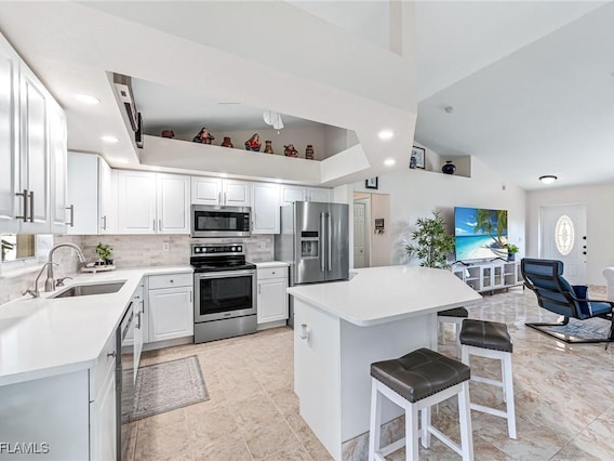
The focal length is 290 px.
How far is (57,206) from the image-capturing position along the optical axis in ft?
6.03

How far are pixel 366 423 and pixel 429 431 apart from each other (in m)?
0.41

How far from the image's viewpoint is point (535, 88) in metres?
3.87

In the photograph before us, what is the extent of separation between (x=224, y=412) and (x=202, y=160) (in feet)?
8.84

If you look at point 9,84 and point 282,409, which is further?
point 282,409

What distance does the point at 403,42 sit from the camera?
1.98 metres

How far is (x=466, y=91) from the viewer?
4221 mm

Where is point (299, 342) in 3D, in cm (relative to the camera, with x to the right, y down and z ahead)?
(-5, 83, 214)

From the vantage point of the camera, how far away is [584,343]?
3265 mm

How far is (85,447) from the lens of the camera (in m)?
1.13

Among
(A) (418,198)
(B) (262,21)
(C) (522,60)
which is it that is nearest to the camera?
(B) (262,21)

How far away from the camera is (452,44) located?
9.46 ft

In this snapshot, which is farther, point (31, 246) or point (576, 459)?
point (31, 246)

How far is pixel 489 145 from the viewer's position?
5615 millimetres

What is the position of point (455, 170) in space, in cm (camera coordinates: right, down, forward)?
(341, -137, 641)

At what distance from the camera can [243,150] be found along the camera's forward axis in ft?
12.5

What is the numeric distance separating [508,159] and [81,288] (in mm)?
7451

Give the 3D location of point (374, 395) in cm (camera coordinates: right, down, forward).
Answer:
(38, 91, 157)

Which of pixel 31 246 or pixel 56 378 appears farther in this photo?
pixel 31 246

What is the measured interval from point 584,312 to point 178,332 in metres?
4.91

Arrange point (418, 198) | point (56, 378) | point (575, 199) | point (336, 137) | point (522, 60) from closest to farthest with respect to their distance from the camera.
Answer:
point (56, 378) < point (522, 60) < point (336, 137) < point (418, 198) < point (575, 199)

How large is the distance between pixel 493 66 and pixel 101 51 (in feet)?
14.1

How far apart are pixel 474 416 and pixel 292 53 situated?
2.75 metres
